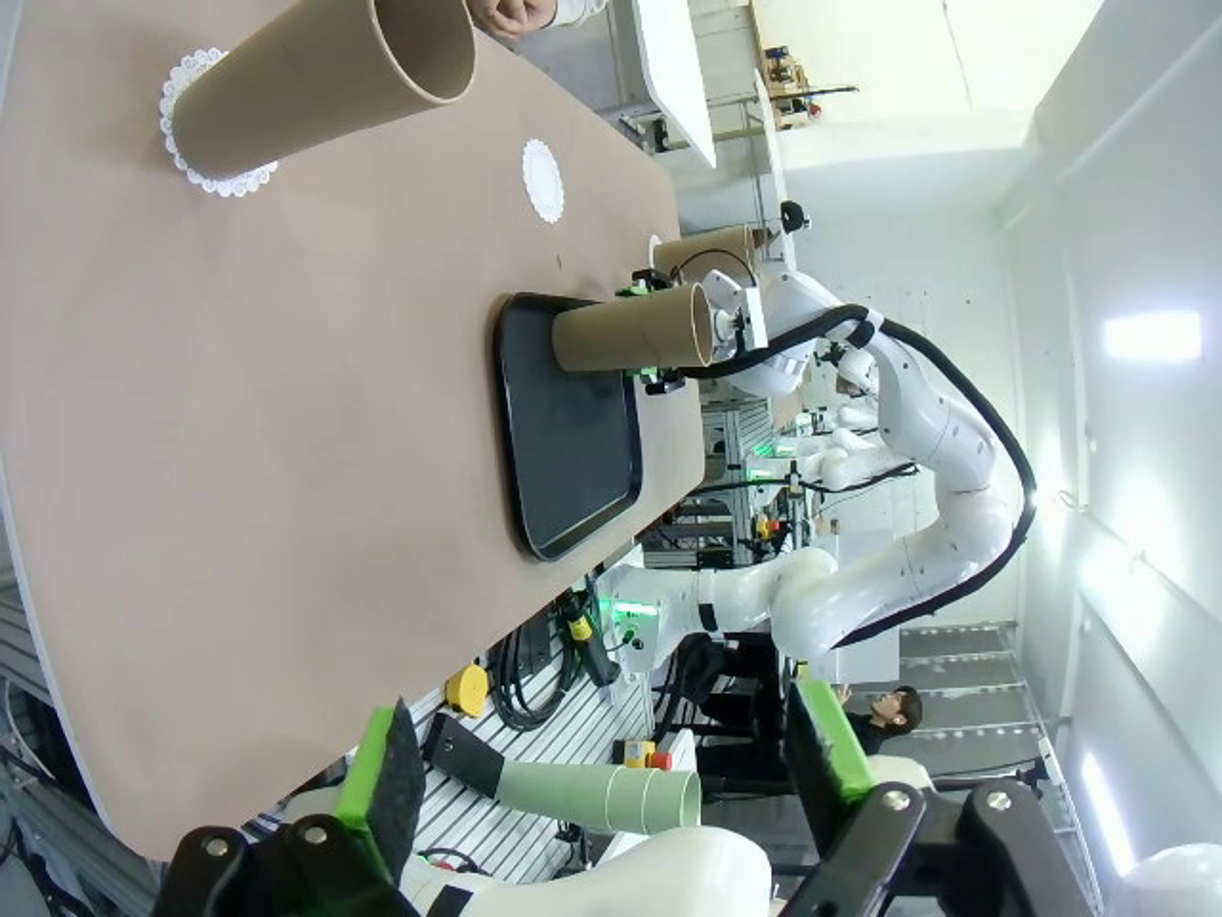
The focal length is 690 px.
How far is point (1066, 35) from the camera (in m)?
3.560
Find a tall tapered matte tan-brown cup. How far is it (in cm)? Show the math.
Pixel: (659, 329)
Edge pixels: (630, 296), (633, 366)
Apparent size = √((633 - 630)² + (366 - 296)²) = 70 px
Physical size ≈ 7.2 cm
Depth = focal length × physical size / apparent size = 690 × 7.2 / 70 = 71.0 cm
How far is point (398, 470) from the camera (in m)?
0.485
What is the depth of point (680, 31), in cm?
155.7
